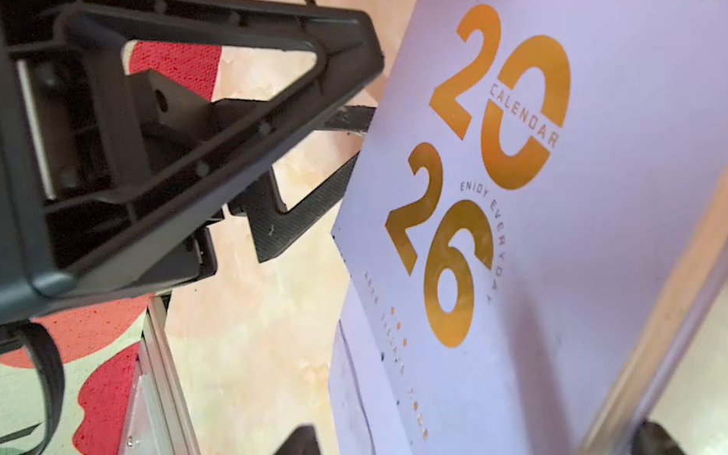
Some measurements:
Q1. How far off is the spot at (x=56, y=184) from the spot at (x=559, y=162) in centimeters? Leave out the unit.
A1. 11.1

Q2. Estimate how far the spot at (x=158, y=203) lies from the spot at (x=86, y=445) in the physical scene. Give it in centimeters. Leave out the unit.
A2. 60.6

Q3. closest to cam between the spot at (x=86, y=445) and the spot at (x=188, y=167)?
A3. spot at (x=188, y=167)

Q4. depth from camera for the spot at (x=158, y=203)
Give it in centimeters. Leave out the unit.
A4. 13.3

